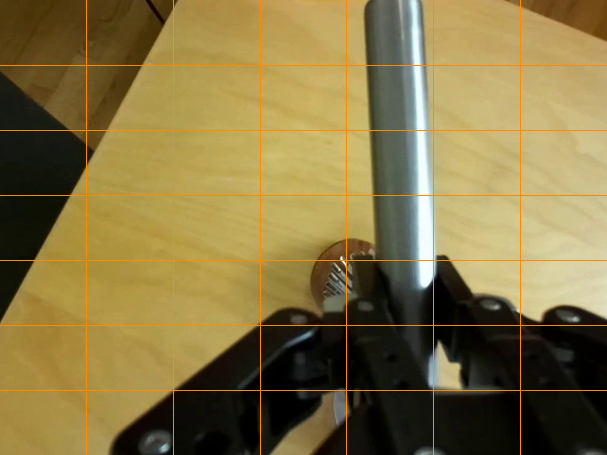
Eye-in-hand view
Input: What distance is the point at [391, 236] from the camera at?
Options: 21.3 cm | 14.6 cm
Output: 14.6 cm
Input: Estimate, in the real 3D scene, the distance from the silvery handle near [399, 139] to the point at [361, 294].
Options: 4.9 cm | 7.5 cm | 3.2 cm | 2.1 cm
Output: 4.9 cm
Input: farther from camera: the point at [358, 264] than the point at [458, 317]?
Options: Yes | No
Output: Yes
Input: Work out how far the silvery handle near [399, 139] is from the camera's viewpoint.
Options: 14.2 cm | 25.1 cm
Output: 14.2 cm
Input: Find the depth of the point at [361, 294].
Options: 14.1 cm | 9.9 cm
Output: 14.1 cm
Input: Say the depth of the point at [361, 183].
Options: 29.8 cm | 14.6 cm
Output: 29.8 cm
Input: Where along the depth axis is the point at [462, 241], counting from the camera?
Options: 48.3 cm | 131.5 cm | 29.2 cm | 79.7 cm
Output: 29.2 cm
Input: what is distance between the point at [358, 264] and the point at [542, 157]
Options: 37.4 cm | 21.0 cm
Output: 21.0 cm
